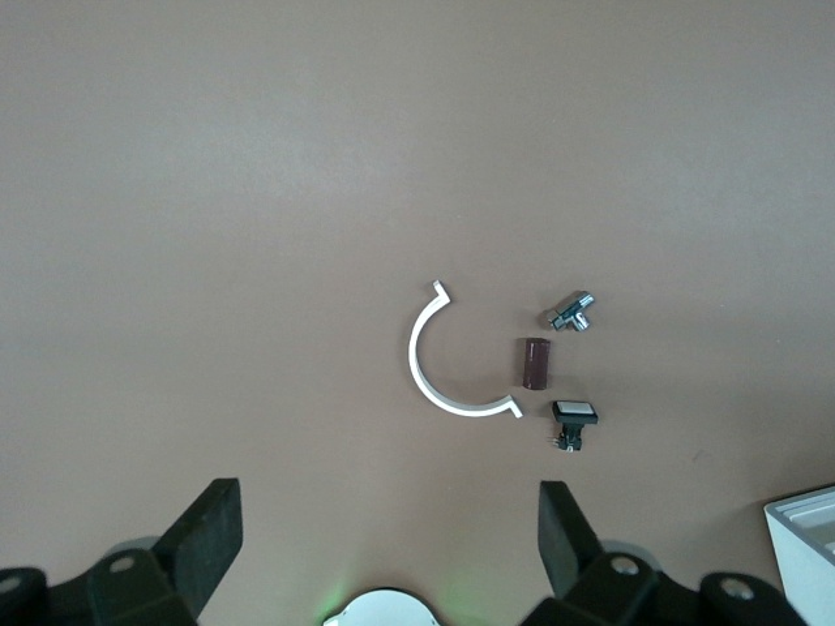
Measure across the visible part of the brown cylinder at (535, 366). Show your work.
Actual size: about 6.4 cm
Edges: (534, 389), (538, 338)
Size in the image = sqrt((538 - 534)^2 + (389 - 338)^2) = 51 px
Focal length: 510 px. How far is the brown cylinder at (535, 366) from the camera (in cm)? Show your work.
Depth = focal length * actual size / size in the image = 510 * 6.4 / 51 = 64.0 cm
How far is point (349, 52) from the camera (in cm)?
58.8
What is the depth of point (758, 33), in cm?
56.4
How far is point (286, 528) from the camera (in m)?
0.708
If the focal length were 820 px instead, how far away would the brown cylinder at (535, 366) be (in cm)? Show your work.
Depth = focal length * actual size / size in the image = 820 * 6.4 / 51 = 102.9 cm
